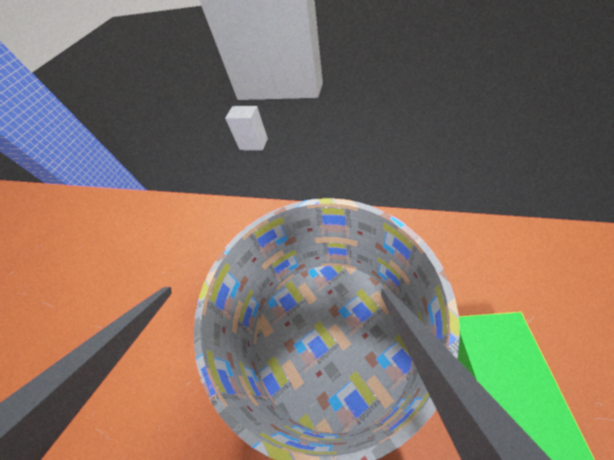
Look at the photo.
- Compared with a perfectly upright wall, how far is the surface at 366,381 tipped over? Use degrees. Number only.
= 90
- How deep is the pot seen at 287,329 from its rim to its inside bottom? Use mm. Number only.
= 120
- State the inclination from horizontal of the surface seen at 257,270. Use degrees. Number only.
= 90
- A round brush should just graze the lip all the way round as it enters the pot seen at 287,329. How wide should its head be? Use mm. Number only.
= 163
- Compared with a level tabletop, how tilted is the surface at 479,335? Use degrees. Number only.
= 0
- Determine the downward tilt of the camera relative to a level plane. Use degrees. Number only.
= 55
